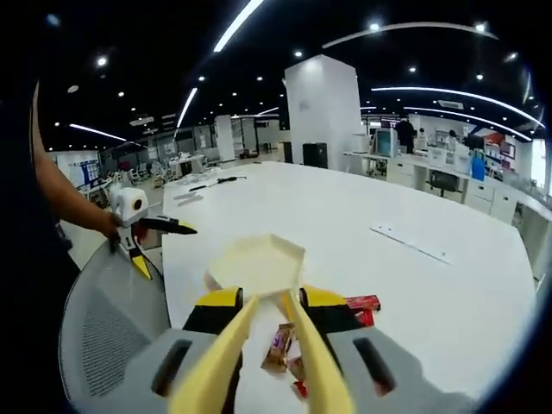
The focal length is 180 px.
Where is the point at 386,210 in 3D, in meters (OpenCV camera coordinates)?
(0.446, 0.001, 0.615)

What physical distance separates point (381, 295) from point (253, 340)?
249 millimetres

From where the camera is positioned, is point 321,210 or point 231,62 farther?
point 231,62

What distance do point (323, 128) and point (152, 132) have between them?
6.124 meters

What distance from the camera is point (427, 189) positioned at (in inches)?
89.11

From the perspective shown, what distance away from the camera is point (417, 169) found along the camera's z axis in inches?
70.62

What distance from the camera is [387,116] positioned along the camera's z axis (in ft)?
16.162

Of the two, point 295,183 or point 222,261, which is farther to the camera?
point 295,183

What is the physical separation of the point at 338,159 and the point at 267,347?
10.210 ft

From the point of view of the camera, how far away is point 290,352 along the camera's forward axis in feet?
0.684

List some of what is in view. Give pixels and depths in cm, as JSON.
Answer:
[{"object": "pale hexagonal tray", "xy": [259, 259], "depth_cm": 42.9}, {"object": "snacks", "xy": [285, 345], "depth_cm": 20.2}]

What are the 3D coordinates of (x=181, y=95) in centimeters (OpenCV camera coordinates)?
(-240.5, -301.5, 366.1)

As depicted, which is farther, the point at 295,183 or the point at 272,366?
the point at 295,183

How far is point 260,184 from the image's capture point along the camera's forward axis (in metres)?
1.112

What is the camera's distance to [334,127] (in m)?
2.712

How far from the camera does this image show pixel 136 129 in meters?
4.918

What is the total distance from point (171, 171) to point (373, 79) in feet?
21.034

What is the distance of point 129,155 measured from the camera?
200.18 inches
